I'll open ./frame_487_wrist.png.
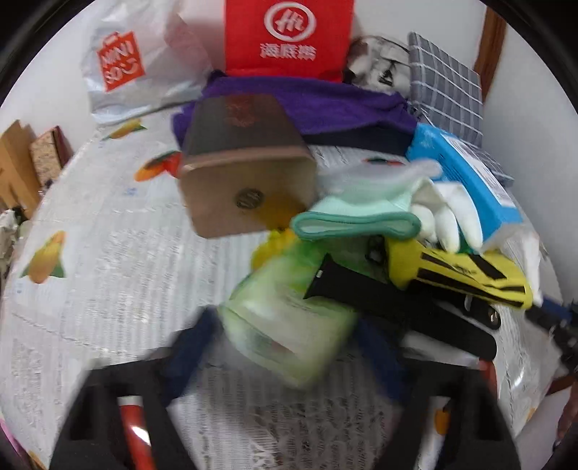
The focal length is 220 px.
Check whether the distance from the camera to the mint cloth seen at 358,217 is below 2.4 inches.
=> no
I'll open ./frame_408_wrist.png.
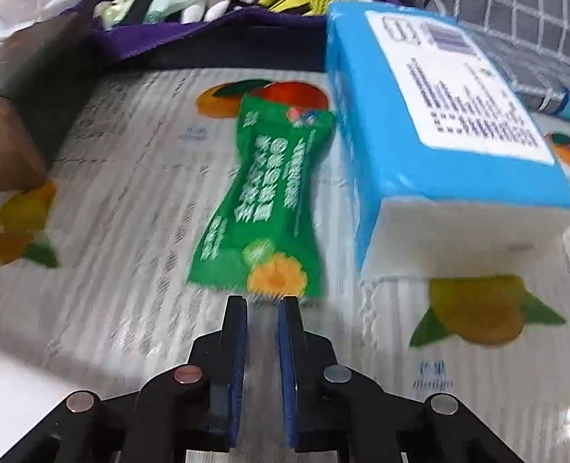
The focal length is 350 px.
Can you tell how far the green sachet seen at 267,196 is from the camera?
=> 6 inches
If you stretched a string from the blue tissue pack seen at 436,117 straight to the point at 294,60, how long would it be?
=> 6 inches
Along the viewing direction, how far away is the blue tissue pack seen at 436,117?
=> 4 inches
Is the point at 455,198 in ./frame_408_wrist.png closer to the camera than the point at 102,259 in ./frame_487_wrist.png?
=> yes
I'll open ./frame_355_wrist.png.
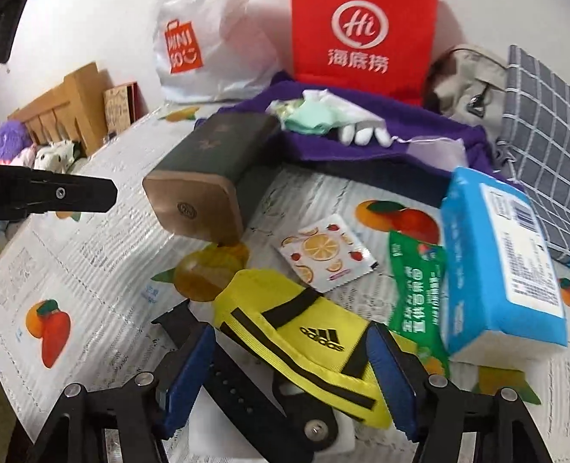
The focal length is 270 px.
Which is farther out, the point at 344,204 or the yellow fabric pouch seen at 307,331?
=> the point at 344,204
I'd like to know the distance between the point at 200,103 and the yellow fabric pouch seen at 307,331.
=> 18 inches
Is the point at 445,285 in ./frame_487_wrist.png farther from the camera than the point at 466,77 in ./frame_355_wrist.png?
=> no
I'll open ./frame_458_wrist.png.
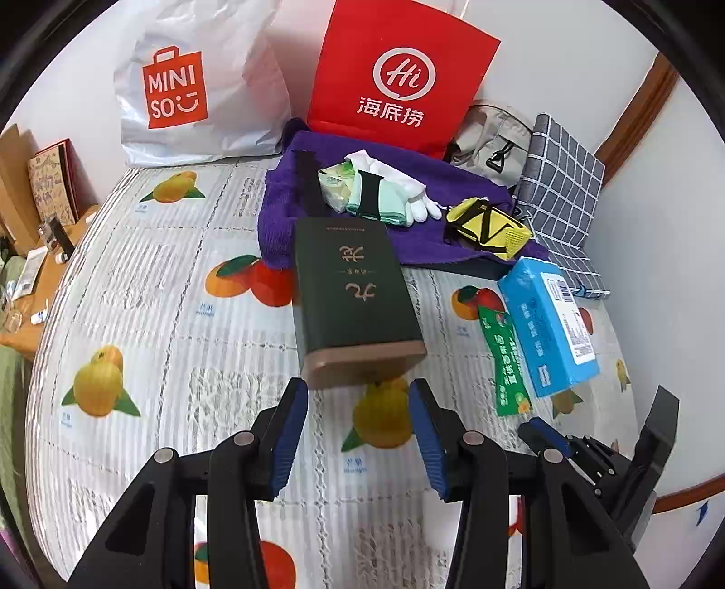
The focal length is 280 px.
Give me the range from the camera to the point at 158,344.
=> 7 inches
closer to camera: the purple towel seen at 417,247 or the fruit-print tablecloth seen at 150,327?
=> the fruit-print tablecloth
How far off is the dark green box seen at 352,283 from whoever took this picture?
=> 7 inches
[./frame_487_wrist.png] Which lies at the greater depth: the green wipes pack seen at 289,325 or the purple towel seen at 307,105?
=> the purple towel
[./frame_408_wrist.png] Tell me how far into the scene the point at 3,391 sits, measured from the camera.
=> 4 inches
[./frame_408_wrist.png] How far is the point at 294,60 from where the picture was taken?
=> 9 inches
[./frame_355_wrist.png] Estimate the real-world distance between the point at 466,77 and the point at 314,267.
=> 16 inches
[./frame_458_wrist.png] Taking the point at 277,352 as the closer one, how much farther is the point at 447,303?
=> 3 inches
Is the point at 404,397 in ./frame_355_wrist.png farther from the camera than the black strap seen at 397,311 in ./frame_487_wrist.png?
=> no
